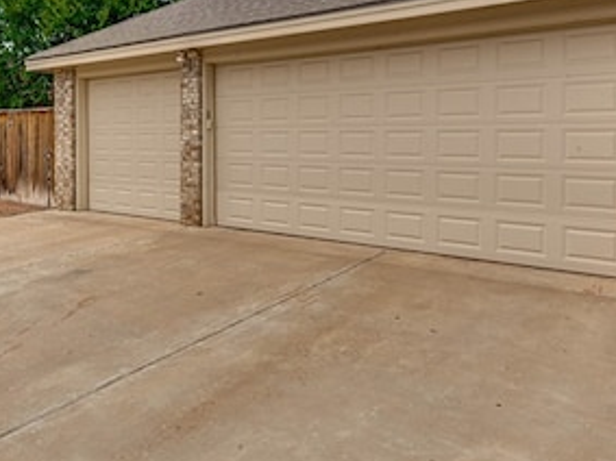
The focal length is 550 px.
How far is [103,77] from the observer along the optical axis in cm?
936

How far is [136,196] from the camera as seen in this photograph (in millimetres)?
9261

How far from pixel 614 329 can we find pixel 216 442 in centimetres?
301

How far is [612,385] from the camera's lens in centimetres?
336

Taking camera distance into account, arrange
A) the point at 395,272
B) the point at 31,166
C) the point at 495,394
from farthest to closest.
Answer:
1. the point at 31,166
2. the point at 395,272
3. the point at 495,394

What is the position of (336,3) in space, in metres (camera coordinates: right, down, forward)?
(0.34, -2.79, 6.39)

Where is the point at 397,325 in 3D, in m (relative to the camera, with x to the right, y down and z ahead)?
(0.65, 0.66, 4.29)

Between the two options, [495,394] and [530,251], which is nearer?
[495,394]

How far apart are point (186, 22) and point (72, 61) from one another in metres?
2.39

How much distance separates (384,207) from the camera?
6.70 m

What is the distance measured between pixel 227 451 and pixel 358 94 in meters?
4.93

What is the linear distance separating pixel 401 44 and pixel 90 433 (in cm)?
514

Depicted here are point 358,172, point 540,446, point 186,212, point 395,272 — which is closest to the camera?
point 540,446

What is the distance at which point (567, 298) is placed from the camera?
4897mm

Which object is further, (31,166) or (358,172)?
(31,166)

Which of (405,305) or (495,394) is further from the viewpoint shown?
(405,305)

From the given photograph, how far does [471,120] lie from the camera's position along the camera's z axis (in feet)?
19.5

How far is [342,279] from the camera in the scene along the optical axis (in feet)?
18.0

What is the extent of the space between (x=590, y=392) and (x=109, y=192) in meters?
8.29

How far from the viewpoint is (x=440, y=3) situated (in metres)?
5.48

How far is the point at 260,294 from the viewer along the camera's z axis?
16.4 ft

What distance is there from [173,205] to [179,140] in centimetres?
105

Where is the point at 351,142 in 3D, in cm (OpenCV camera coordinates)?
(53, -114, 683)
